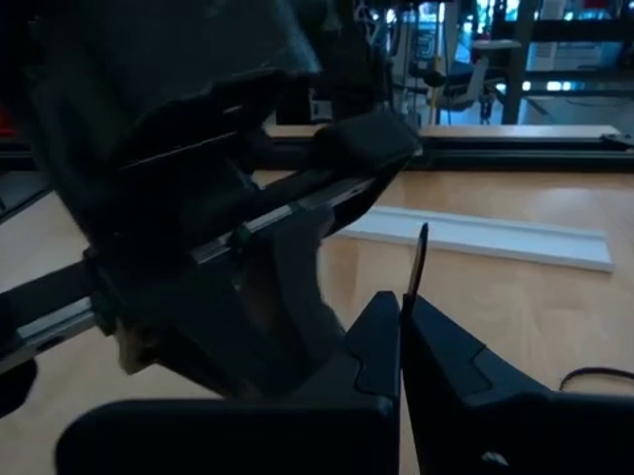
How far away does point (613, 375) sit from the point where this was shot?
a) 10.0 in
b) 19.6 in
a) 10.0 in
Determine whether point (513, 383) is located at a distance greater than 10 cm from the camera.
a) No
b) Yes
a) No
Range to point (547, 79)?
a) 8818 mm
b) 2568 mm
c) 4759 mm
b) 2568 mm
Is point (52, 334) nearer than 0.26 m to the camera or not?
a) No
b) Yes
b) Yes
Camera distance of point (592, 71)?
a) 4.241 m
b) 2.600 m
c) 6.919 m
b) 2.600 m
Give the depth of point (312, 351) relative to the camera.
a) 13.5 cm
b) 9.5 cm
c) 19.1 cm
a) 13.5 cm
